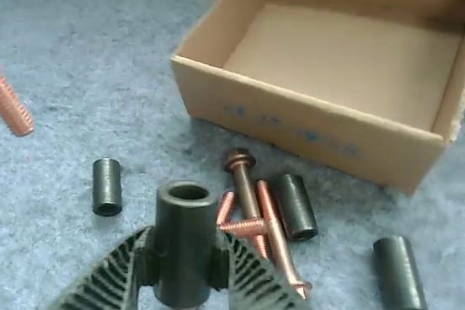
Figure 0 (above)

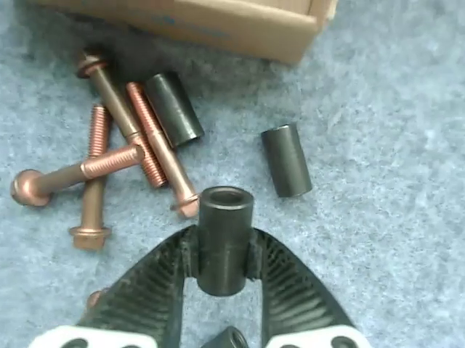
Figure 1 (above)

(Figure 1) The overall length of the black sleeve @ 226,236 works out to 0.038 m.
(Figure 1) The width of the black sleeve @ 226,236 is 0.017 m.
